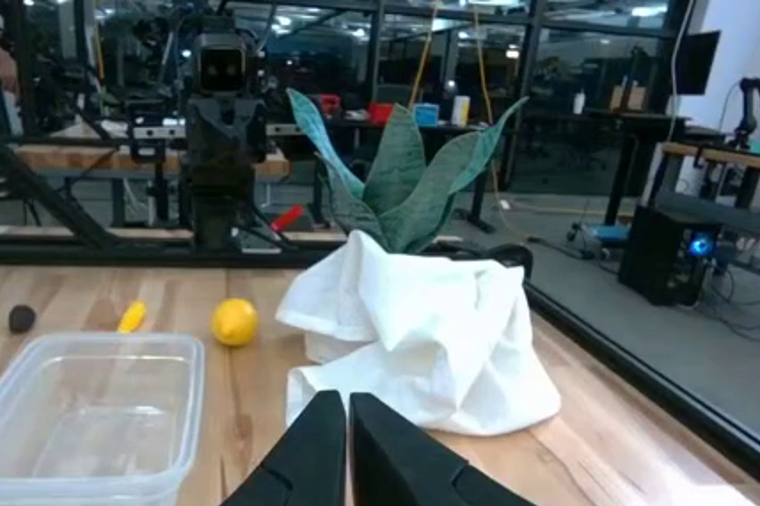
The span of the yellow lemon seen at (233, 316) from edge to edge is 1.5 in.
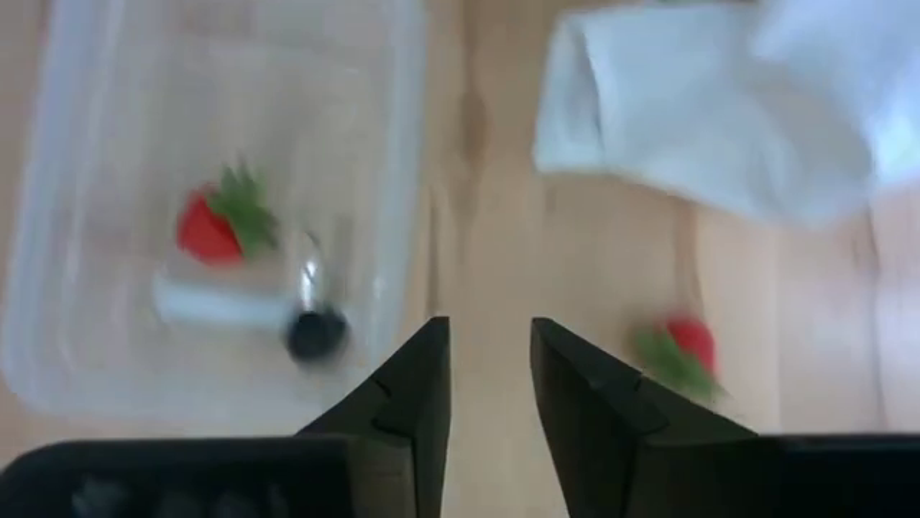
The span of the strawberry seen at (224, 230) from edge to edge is 1.4 in.
